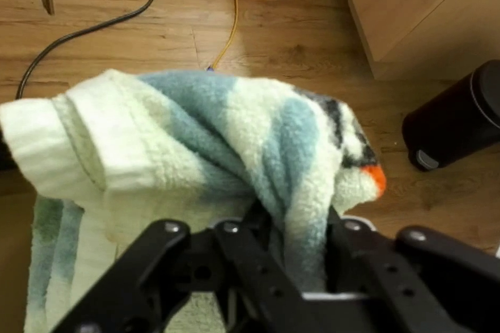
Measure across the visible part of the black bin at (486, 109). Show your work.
True size ≈ 19.3 cm
Opposite edges: (455, 83), (483, 147)
Apparent size = √((483 − 455)² + (147 − 83)²) = 70 px
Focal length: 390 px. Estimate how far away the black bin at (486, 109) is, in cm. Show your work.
Distance = focal length × true size ÷ apparent size = 390 × 19.3 ÷ 70 = 107.5 cm
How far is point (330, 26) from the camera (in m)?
1.298
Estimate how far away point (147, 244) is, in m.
0.118
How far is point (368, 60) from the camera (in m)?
1.232
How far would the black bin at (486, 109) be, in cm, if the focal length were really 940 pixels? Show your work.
Distance = focal length × true size ÷ apparent size = 940 × 19.3 ÷ 70 = 259.2 cm
